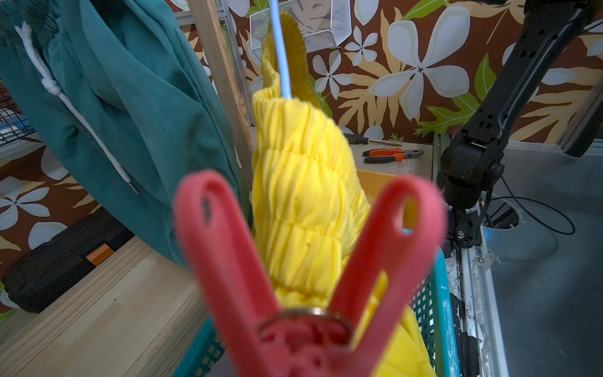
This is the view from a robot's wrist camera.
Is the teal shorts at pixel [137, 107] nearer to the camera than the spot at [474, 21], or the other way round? The teal shorts at pixel [137, 107]
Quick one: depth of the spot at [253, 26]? About 68 centimetres
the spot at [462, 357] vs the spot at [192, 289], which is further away The spot at [192, 289]
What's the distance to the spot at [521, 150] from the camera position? About 57 centimetres
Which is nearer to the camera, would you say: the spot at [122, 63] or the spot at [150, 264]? The spot at [122, 63]
